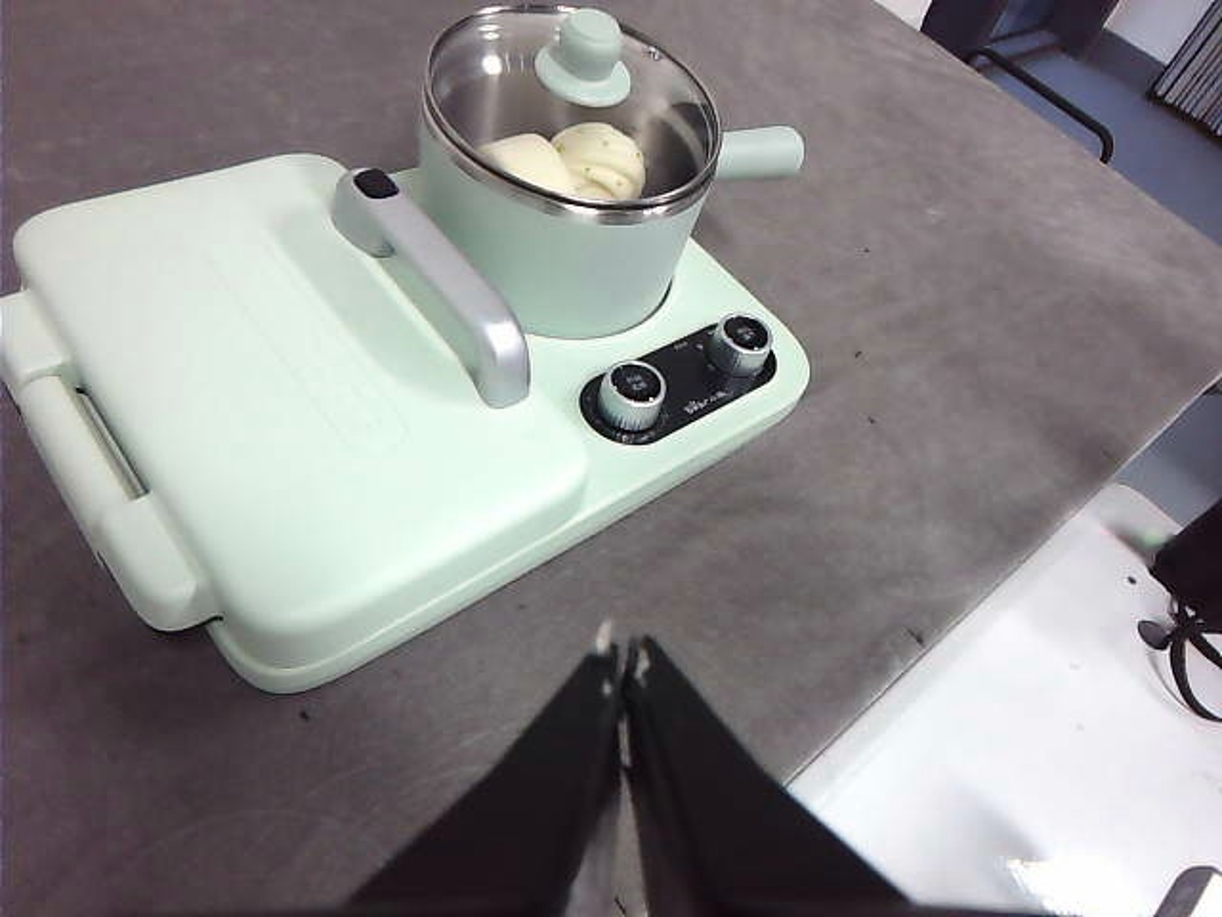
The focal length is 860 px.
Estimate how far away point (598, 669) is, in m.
0.110
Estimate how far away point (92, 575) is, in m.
0.395
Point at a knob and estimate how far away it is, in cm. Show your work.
Location: (634, 386)
Opposite edges: (632, 362), (632, 430)
Size in the image = 430 - 362 = 68 px
Physical size ~ 3.6 cm
Depth = focal length * physical size / size in the image = 860 * 3.6 / 68 = 45.5 cm
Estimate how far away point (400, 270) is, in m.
0.427
